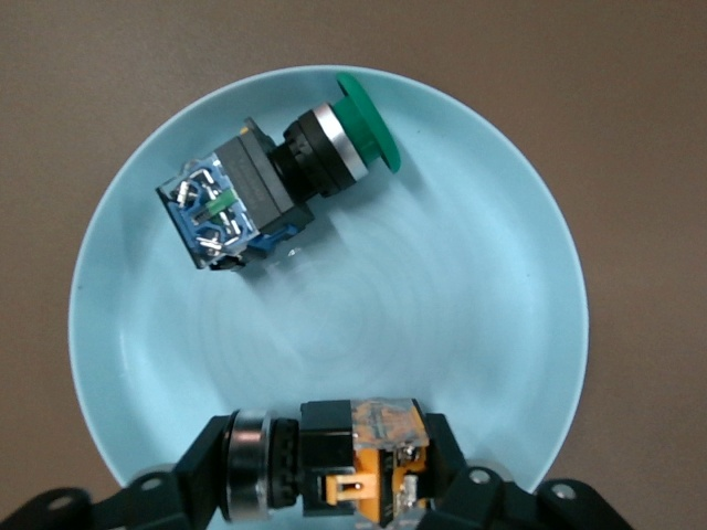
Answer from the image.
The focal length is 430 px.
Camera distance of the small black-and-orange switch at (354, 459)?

4.9 inches

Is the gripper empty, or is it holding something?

It has something between its jaws.

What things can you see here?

I can see a light blue plate, a switch with a green button, a black and orange switch part, black gripper jaws and a brown surface.

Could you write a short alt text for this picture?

Top-down view of two push-button switch parts at a light blue plate, one lying on it and the other between black gripper jaws.

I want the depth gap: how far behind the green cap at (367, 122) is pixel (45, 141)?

1.4 inches

